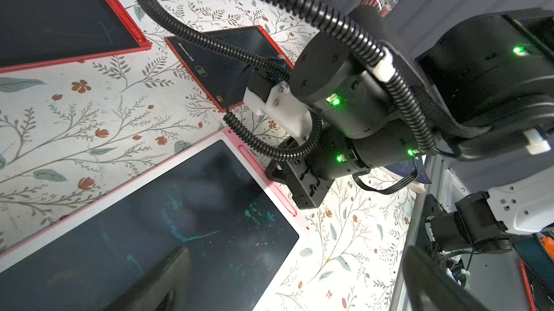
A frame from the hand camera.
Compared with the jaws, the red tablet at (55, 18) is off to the left.
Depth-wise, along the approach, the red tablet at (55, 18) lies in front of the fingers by twenty-three centimetres.
